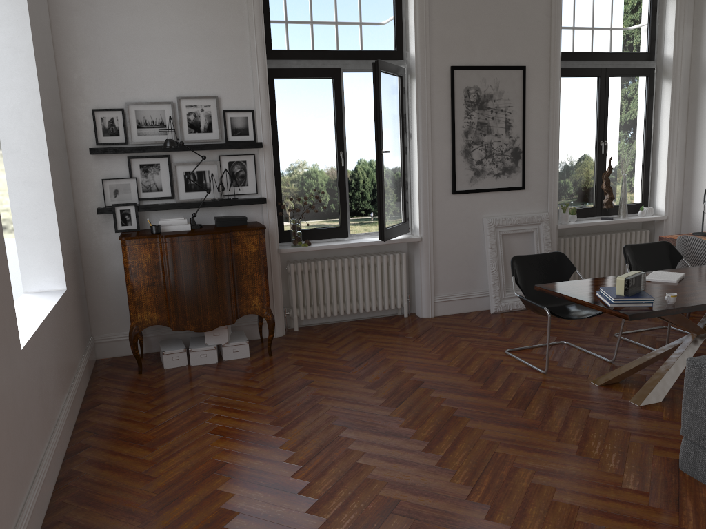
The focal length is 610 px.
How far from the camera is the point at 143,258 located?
5.15 meters

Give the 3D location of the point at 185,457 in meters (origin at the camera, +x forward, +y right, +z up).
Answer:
(3.78, -1.04, -1.11)

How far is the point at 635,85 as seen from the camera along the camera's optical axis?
24.2 ft

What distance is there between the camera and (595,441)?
374 centimetres

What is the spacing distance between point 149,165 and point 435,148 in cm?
289

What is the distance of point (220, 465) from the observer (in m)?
3.66

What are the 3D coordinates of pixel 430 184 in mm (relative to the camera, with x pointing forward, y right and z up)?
(6479, 822, 986)

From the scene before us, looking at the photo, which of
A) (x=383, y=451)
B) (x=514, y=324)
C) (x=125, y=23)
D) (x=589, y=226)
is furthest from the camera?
(x=589, y=226)

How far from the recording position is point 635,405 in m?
4.23

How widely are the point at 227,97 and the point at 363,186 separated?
14.0 ft

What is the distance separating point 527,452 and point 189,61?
4.40 metres

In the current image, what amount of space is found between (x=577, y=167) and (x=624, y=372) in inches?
137

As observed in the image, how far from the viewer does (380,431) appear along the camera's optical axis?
401 cm

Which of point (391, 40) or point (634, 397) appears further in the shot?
point (391, 40)

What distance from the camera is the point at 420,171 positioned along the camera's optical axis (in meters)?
6.43

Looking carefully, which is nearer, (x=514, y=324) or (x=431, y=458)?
(x=431, y=458)

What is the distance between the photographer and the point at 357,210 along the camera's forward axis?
9.82m

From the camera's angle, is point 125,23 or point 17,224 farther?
point 125,23

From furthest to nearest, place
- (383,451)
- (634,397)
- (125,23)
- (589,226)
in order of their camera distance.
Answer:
(589,226)
(125,23)
(634,397)
(383,451)

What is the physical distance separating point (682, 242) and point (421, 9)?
3.44 metres

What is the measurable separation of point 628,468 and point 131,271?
3.98 m

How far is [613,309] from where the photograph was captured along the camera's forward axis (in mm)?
3881

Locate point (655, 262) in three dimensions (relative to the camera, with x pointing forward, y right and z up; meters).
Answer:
(5.71, 2.82, 0.14)
